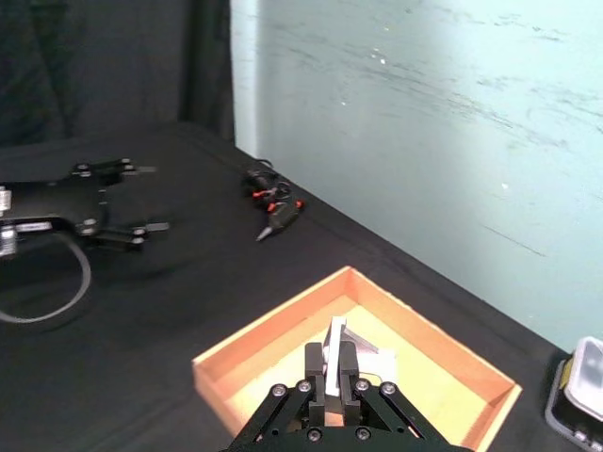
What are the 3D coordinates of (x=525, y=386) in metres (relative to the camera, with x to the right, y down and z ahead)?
(0.226, 0.161, 0.369)

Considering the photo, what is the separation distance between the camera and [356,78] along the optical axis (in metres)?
0.821

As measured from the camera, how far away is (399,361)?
374 millimetres

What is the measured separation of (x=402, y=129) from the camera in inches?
30.54

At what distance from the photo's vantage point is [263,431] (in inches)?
4.54

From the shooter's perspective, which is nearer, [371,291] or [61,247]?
[371,291]

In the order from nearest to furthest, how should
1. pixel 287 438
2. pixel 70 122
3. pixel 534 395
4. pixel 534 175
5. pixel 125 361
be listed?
pixel 287 438 < pixel 125 361 < pixel 534 395 < pixel 534 175 < pixel 70 122

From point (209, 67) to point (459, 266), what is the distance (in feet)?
2.461

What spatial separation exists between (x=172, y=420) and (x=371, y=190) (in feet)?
2.295

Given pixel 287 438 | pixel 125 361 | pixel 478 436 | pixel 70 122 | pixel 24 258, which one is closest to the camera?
pixel 287 438

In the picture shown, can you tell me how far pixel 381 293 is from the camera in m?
0.402

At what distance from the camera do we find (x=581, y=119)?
0.546 meters

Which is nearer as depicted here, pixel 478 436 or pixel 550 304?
pixel 478 436

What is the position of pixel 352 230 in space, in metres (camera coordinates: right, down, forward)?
(0.078, 0.005, 0.557)

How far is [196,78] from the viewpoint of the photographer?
2.954 ft

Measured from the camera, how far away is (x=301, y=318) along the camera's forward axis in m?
0.399

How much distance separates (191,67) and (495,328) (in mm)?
826

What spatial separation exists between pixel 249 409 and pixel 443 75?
2.107ft

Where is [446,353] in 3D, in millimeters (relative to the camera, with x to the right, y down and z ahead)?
(144, 126, 365)

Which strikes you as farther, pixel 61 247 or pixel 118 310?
pixel 61 247

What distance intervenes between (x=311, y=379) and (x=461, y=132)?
66.3 cm

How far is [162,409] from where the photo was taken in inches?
12.13

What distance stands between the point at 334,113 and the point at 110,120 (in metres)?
0.509
